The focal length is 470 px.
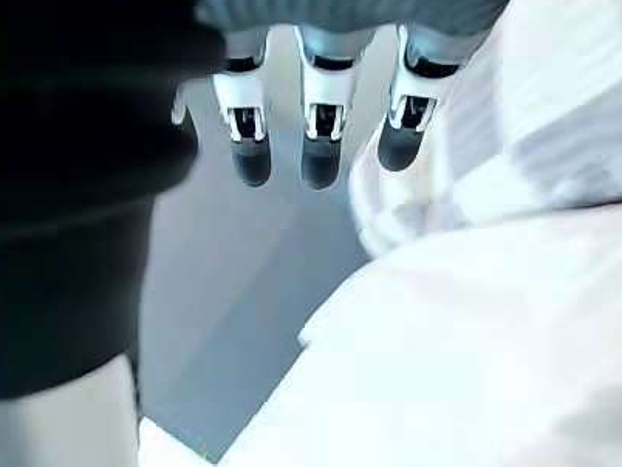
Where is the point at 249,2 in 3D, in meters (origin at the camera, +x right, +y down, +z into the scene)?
(-0.010, -0.035, 0.077)

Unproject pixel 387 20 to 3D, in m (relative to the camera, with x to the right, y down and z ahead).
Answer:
(0.013, -0.037, 0.089)

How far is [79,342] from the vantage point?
0.201 ft

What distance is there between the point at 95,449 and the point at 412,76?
133 mm

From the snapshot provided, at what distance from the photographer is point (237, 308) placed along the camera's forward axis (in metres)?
1.096

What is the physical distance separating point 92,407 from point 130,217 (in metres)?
0.030

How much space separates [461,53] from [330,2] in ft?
0.163

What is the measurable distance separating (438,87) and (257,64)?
5.8 centimetres

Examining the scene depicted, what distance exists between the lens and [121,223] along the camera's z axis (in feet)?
0.198

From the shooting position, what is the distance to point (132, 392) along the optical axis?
0.238ft

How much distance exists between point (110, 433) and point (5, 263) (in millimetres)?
33

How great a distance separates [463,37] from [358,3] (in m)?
0.031

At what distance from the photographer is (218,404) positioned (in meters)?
1.060

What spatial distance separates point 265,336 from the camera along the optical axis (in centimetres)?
108.8

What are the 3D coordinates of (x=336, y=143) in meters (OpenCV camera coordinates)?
(0.010, -0.035, 0.194)

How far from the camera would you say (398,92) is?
16.1 cm

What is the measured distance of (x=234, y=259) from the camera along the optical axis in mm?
1111

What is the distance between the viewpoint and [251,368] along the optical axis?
1.075 metres
